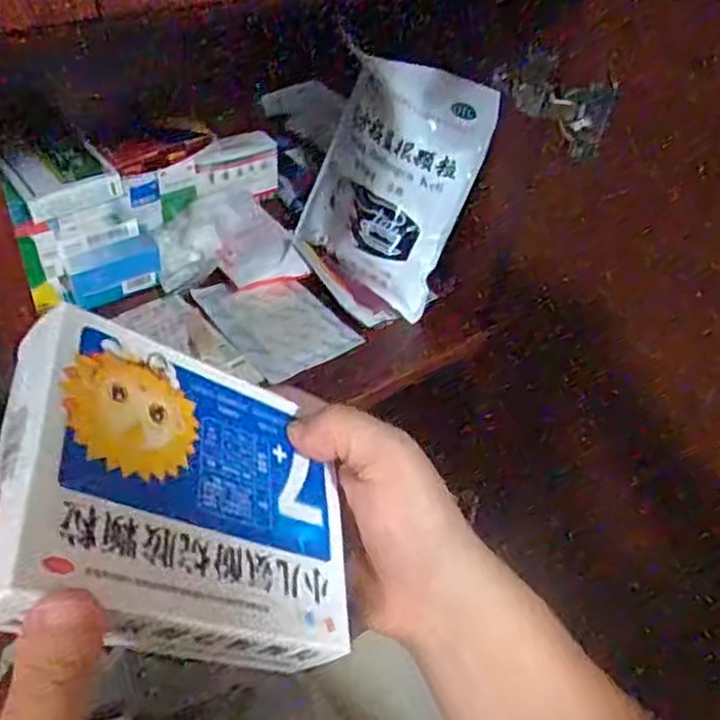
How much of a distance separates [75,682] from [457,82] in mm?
550

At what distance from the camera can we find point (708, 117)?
435 mm

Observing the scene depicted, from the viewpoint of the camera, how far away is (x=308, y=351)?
0.628m

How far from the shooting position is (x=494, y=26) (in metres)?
0.565

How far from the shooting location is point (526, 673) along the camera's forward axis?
0.288m

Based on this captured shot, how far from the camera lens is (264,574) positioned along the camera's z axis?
9.91 inches

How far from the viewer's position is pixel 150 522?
8.94 inches

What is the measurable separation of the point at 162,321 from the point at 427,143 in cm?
27.8

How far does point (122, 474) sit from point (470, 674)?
16.1 cm

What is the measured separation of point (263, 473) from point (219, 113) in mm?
538

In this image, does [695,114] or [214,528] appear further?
[695,114]

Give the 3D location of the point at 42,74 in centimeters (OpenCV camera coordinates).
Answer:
(-26.1, -23.5, 59.8)

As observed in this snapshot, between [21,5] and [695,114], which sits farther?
[21,5]

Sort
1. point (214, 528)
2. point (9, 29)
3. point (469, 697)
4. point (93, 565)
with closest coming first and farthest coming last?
point (93, 565), point (214, 528), point (469, 697), point (9, 29)

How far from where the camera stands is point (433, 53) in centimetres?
61.4

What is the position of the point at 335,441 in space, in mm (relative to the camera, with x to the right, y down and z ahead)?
(-10, 32, 286)

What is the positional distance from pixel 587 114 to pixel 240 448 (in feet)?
1.266

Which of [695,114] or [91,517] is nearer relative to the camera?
[91,517]

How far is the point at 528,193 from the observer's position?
1.958 ft

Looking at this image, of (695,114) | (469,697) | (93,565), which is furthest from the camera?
(695,114)

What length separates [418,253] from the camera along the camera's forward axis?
0.666m

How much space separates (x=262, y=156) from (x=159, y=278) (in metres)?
0.189

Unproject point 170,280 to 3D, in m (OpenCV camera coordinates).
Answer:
(-0.177, -0.074, 0.678)
